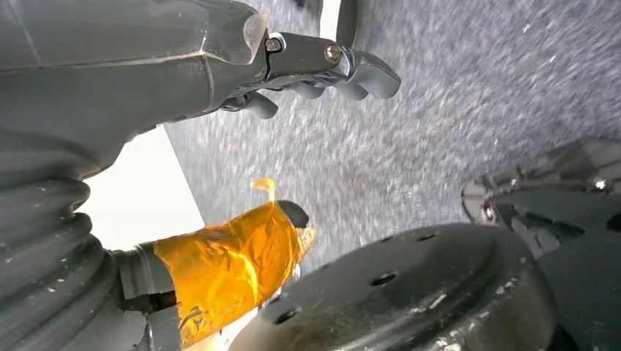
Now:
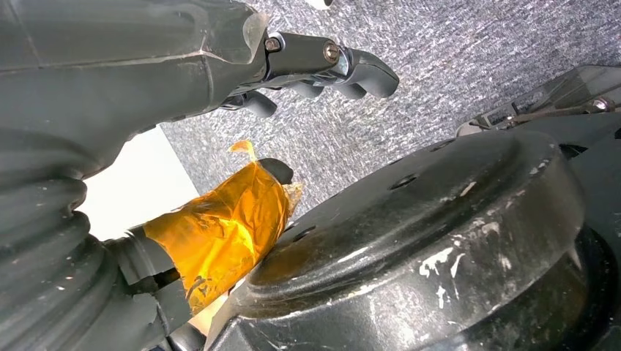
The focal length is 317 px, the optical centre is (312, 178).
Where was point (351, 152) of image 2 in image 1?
[357, 198]
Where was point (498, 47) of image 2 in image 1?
[504, 111]
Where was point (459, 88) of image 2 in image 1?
[465, 146]
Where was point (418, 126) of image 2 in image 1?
[424, 179]
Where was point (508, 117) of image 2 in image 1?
[513, 179]
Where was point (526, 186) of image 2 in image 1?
[490, 307]
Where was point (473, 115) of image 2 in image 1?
[478, 174]
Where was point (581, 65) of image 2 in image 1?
[585, 137]
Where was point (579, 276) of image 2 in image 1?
out of view
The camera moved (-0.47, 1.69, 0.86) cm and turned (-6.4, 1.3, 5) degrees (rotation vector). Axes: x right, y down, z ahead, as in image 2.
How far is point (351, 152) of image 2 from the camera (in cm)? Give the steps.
Same point in image 1: (357, 198)
Lens distortion: small
Without the rotation = (357, 198) rotated by (6.4, -1.3, -5) degrees = (350, 159)
Disparity in y = 159 - 152 = 7 px, too small to triangulate
Depth ≈ 79.6 cm
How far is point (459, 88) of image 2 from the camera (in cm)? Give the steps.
Same point in image 1: (465, 146)
Lens distortion: small
Without the rotation = (465, 146) rotated by (6.4, -1.3, -5) degrees = (454, 97)
Disparity in y = 97 - 88 = 9 px, too small to triangulate
Depth ≈ 59.3 cm
